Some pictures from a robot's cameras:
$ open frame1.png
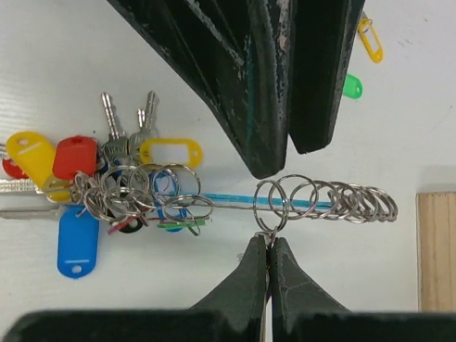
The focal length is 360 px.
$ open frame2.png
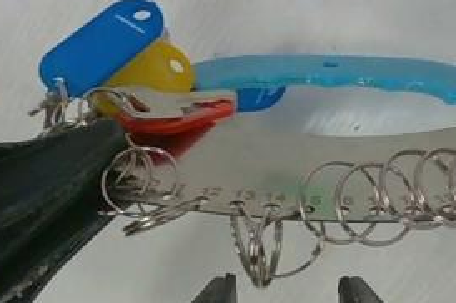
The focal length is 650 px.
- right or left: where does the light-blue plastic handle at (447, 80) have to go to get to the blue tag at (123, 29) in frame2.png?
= left
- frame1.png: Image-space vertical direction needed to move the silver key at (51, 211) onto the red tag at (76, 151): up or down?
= up
